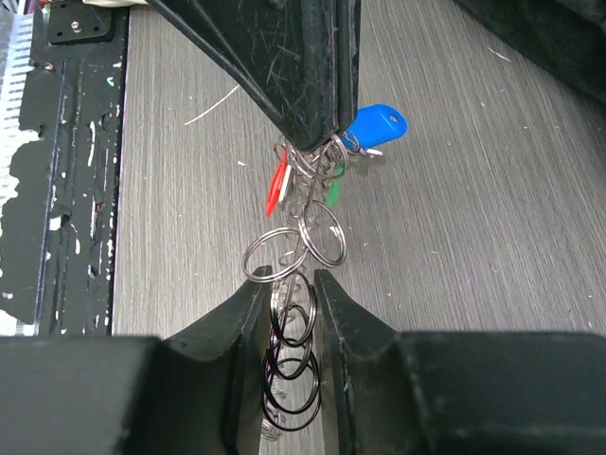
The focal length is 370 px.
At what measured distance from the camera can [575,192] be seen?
1.020 ft

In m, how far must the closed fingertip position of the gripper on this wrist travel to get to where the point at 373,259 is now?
0.168

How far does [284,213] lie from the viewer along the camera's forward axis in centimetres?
32.3

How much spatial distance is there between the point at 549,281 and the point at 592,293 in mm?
31

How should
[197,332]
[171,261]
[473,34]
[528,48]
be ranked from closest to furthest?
[197,332] → [171,261] → [528,48] → [473,34]

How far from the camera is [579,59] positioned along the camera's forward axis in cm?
30.0

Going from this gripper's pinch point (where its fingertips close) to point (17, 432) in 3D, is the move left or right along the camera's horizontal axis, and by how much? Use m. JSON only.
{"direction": "left", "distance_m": 0.020}

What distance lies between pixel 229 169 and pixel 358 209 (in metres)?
0.122

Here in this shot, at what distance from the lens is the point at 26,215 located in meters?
0.336

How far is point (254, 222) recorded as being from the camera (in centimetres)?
32.2

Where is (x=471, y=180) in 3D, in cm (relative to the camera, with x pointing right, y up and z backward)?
(15.0, 4.4, -32.1)

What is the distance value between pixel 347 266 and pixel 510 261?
0.431 feet

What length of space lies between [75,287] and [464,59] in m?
0.416

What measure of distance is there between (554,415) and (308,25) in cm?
8.9

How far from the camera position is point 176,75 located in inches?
14.85

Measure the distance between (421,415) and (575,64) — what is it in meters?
0.383

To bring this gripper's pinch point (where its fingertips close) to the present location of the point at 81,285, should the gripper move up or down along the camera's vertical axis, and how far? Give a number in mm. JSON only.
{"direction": "down", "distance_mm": 28}

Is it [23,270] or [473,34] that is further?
[473,34]

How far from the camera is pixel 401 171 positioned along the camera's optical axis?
32.8cm

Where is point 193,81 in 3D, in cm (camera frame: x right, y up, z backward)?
(-10.5, 15.2, -37.4)

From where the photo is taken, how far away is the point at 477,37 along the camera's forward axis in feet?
1.206

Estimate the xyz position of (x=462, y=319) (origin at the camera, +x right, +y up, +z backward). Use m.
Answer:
(0.127, -0.068, -0.285)

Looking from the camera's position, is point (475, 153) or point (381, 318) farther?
point (475, 153)

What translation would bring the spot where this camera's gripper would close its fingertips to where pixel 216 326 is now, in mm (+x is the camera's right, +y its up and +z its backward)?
(-17, -4, 62)

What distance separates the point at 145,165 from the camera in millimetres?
346

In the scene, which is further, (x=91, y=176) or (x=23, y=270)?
(x=91, y=176)

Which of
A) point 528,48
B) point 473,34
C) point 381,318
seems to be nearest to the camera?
point 381,318
